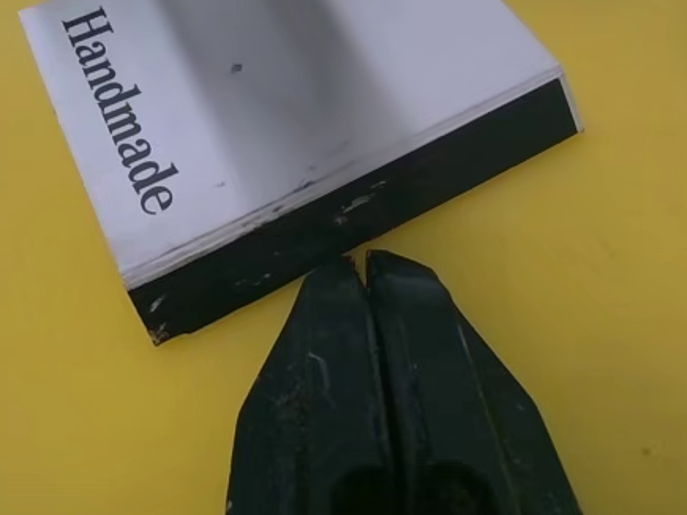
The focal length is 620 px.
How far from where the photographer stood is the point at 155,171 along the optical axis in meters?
0.101

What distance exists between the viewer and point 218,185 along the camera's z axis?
0.325ft

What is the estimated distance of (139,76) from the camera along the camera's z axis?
110 mm

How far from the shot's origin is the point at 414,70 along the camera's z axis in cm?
10.8

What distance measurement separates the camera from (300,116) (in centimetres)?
10.4

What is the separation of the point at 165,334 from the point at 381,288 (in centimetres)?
3.5

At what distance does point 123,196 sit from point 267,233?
0.081ft

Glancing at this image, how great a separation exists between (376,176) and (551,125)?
0.034 meters

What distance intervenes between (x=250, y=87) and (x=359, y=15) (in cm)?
2.6

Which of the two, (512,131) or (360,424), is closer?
(360,424)

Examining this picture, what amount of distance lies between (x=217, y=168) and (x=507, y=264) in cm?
5.0

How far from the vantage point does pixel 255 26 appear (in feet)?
0.376

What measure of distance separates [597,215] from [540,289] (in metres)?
0.017

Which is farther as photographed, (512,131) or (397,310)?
(512,131)

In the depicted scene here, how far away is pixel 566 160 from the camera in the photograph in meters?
0.109

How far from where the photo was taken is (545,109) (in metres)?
0.107

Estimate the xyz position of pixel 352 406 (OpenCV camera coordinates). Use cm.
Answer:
(0.1, 1.5, 6.6)

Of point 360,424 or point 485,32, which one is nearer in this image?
point 360,424

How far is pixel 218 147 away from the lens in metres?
0.102

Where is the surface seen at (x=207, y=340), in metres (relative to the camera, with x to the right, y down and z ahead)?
(-0.021, 0.013, 0.097)

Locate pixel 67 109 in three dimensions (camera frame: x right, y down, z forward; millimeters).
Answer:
(-50, -27, 107)
